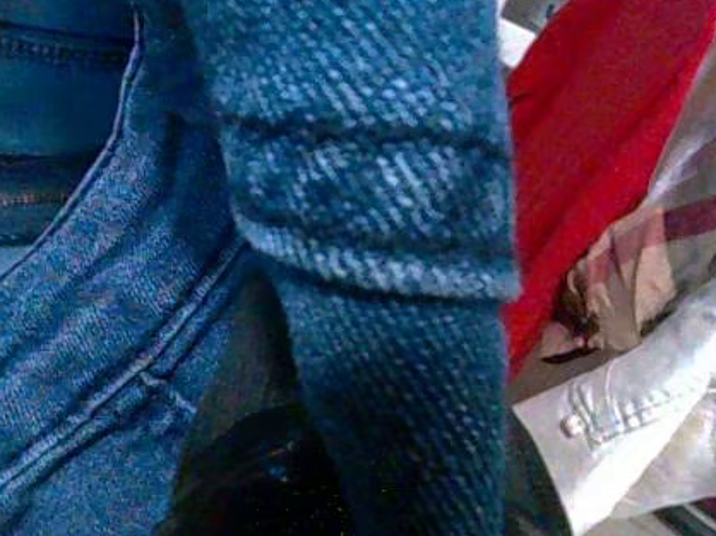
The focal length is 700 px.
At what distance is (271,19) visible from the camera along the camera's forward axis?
5.5 cm

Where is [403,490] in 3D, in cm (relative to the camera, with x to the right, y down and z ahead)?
(0.4, 1.8, 5.8)

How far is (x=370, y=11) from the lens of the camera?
0.176ft

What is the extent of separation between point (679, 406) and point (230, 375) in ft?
1.349

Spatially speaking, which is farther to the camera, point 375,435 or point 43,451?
point 43,451

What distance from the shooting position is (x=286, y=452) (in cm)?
6.1

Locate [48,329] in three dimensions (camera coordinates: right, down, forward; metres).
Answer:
(-0.047, 0.010, 0.103)

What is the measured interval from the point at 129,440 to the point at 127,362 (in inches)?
0.50

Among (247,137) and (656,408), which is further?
(656,408)

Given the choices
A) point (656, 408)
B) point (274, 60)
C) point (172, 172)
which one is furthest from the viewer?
point (656, 408)

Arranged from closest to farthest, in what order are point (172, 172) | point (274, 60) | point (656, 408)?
point (274, 60)
point (172, 172)
point (656, 408)

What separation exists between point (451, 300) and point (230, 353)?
0.028 m

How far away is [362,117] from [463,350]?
0.067 feet

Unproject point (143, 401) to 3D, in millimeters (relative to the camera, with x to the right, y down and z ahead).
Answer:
(-34, 21, 108)

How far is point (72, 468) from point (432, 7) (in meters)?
0.091

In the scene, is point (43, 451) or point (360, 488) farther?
point (43, 451)

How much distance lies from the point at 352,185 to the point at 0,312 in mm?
70

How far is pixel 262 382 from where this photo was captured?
0.067m

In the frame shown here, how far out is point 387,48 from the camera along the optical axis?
0.178ft

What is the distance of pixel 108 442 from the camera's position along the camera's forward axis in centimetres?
10.8

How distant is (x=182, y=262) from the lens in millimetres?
106

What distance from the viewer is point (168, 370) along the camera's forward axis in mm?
107

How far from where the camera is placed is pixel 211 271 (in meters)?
0.106
